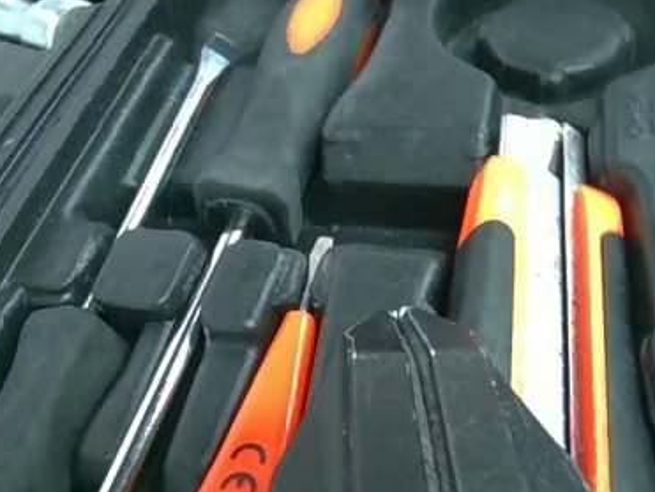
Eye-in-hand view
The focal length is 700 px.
<question>Depth of the point at x=308, y=163 minus depth of the point at x=122, y=397?</question>
<answer>2.7 centimetres</answer>
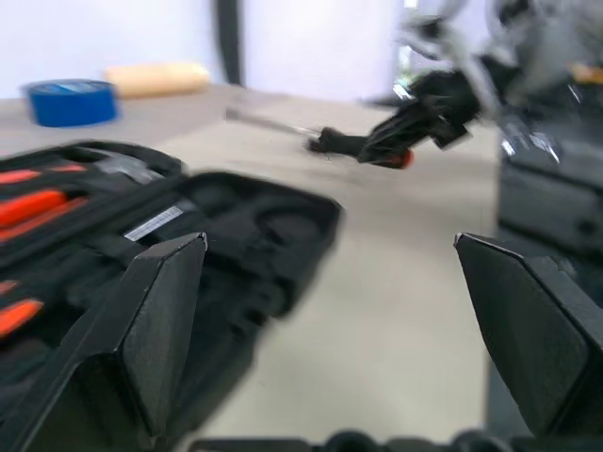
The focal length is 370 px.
<question>Depth of the point at x=168, y=167 minus depth of the point at x=287, y=247?
A. 9.2 centimetres
B. 15.4 centimetres</question>
<answer>A. 9.2 centimetres</answer>
